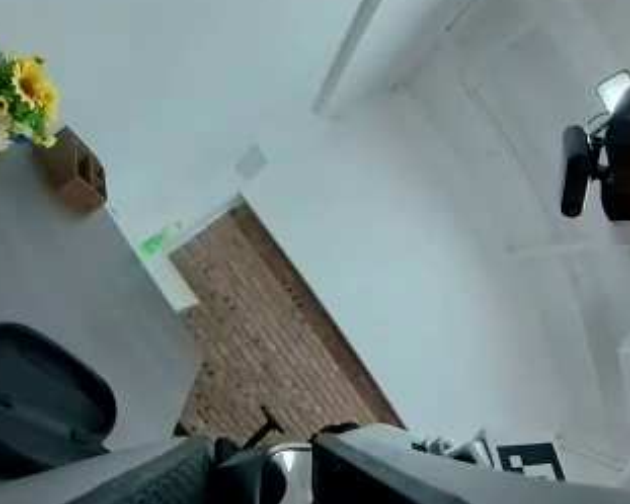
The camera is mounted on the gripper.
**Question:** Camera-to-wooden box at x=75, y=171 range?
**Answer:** 0.62 meters

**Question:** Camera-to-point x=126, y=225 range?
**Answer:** 1.24 meters

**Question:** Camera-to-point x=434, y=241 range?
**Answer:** 2.40 meters

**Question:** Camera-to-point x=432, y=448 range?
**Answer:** 0.19 meters

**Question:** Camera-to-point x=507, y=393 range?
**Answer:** 2.48 meters

